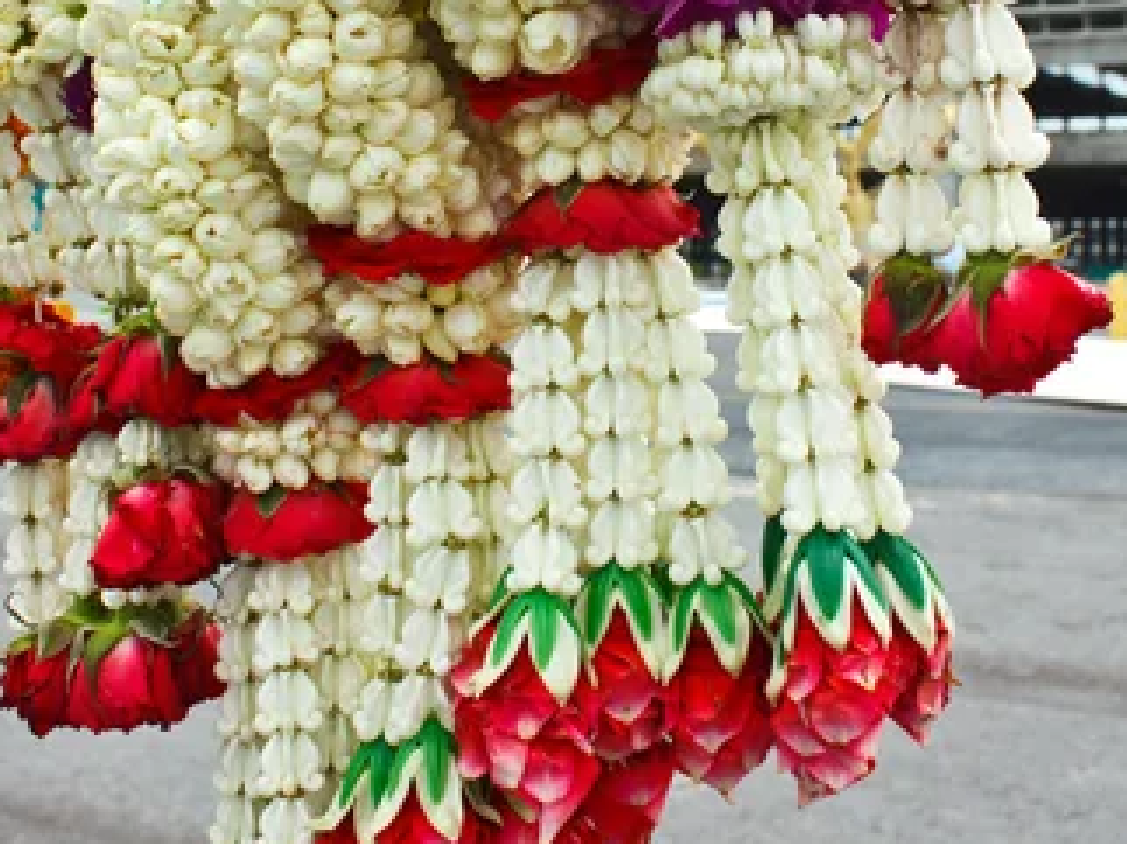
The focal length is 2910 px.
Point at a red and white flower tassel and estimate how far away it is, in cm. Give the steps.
Location: (813, 393)
Opposite edges: (757, 15), (869, 765)
Span in the image = √((869 - 757)² + (765 - 15)²) = 758 px
Physical span ≈ 15.4 cm
Distance from the camera = focal length · physical span / span in the image = 2910 · 15.4 / 758 = 59.1 cm
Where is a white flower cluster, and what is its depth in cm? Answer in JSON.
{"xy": [194, 180], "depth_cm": 64.2}
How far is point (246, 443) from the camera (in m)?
0.669
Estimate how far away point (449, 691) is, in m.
0.629
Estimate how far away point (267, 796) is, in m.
0.662
